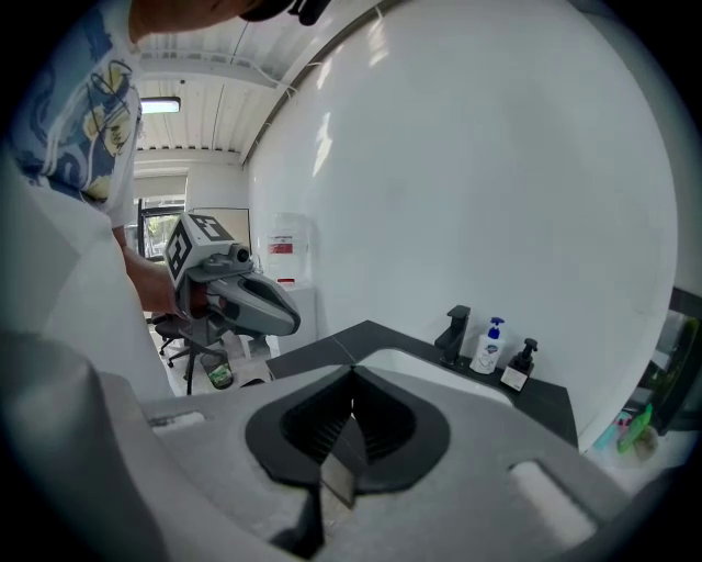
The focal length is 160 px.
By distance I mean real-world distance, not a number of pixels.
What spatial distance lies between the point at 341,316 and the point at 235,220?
238.8 centimetres

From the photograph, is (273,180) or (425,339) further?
(273,180)

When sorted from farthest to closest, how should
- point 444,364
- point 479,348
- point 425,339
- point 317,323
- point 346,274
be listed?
1. point 317,323
2. point 346,274
3. point 425,339
4. point 444,364
5. point 479,348

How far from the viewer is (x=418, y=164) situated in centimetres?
47.7

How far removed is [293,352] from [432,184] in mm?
706

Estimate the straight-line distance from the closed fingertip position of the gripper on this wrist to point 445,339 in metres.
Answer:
0.37

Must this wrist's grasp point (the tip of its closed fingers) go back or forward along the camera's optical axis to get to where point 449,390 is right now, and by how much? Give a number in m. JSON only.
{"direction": "back", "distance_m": 0.041}

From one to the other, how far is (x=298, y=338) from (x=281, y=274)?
0.41 meters

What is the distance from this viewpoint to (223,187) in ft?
6.75

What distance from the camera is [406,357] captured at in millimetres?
500

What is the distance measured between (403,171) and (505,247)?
0.42 metres

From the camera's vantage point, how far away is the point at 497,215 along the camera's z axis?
35.3 centimetres

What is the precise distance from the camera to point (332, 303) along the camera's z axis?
0.92 m

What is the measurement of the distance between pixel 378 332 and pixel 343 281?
12.19 inches

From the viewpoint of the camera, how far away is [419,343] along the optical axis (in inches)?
21.92

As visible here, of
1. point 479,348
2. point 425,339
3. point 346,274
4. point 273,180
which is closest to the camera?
point 479,348

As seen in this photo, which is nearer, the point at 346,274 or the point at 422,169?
the point at 422,169

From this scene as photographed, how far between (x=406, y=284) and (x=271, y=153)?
183.4 cm

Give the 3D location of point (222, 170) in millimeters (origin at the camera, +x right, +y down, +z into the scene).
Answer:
(-2112, -1798, 1994)

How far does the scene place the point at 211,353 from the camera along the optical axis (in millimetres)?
1178

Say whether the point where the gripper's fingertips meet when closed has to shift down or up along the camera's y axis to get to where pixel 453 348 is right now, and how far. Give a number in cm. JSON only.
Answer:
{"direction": "down", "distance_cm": 14.0}

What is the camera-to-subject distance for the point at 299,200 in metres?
1.03

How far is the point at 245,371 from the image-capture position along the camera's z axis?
1.24 metres

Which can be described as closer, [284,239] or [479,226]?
[479,226]

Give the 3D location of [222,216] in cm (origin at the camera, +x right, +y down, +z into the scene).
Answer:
(-193.3, -95.8, 201.5)

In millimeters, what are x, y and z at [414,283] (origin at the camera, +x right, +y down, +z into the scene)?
(219, 9, 565)

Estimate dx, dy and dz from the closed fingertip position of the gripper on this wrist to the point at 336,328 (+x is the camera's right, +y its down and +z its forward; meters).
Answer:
(-0.083, 0.221, 0.824)
